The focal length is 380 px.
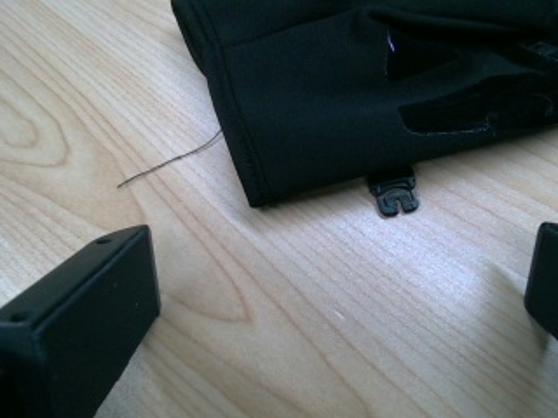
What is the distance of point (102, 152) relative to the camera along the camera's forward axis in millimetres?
121

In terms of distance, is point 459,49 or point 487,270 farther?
point 459,49

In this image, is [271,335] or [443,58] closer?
[271,335]

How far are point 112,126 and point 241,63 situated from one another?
47mm

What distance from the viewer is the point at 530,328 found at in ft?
0.295

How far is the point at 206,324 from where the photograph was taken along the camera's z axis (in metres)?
0.096

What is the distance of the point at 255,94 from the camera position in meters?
0.108

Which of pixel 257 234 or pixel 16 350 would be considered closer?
pixel 16 350

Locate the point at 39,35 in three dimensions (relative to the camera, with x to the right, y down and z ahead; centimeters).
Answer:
(-9.0, -6.5, 14.9)

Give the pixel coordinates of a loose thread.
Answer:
(168, 161)

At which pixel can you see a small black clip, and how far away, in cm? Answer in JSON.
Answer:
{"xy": [394, 192], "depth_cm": 10.6}

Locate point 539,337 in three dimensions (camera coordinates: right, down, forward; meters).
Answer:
(0.065, 0.032, 0.089)

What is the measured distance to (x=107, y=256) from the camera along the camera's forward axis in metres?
0.067

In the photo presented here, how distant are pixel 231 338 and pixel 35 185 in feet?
0.247

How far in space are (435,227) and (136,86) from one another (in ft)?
0.354

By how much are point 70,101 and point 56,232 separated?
49 mm

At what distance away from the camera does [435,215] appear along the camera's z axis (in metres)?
0.105

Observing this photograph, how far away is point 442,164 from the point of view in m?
0.112

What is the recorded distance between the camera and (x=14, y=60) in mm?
143
